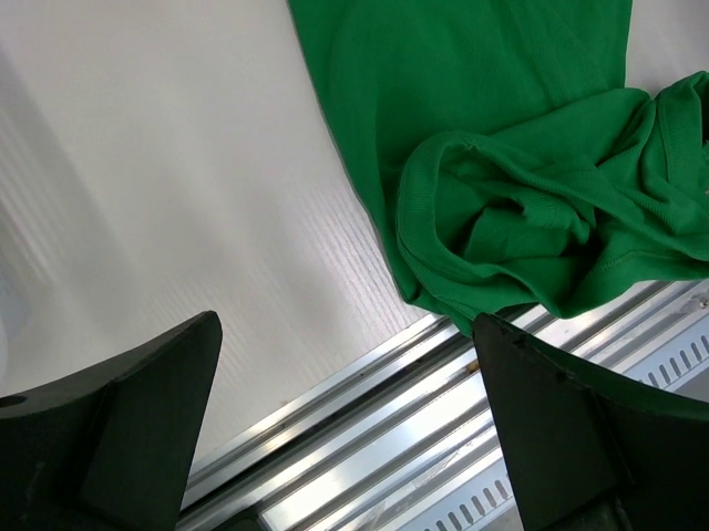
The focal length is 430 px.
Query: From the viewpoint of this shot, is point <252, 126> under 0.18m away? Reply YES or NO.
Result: NO.
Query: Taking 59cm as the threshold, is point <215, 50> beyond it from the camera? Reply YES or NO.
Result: NO.
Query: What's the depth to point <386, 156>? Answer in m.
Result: Looks like 0.296m.
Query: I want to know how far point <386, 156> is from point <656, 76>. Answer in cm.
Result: Just about 23.5cm.
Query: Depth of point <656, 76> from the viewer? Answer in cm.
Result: Close to 33.9cm.
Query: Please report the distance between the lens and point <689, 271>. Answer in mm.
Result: 308mm.
